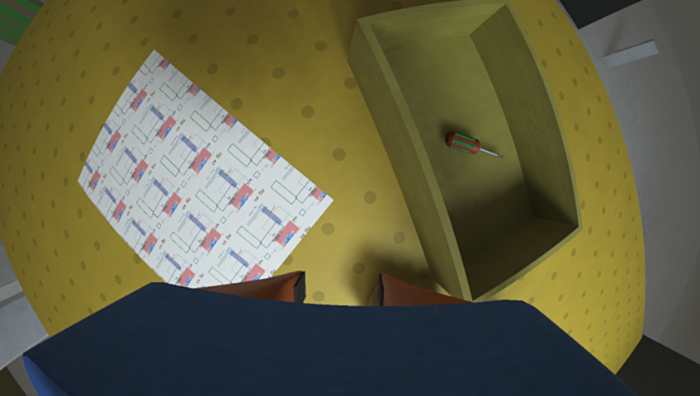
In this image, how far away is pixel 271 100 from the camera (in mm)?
265

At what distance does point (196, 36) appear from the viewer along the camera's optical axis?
247 millimetres

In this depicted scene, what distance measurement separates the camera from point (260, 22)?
255 millimetres

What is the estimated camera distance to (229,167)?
26.7 cm

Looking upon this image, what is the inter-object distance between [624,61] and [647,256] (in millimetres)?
1694

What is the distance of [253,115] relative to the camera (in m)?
0.27

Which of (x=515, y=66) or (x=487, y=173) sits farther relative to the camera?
(x=487, y=173)

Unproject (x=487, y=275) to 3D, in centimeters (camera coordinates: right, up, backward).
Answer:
(13.9, -7.8, -24.3)

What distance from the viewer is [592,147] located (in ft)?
1.05

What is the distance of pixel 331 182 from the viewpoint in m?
0.28

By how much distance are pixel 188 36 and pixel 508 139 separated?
412mm

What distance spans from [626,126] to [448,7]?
213.0cm

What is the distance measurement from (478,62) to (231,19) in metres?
0.30

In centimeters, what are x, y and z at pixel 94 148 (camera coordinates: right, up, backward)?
(-33.7, 6.6, -24.1)

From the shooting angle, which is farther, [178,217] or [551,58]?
[551,58]

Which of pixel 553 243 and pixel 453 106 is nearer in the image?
pixel 553 243

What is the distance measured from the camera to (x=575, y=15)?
98.8 centimetres
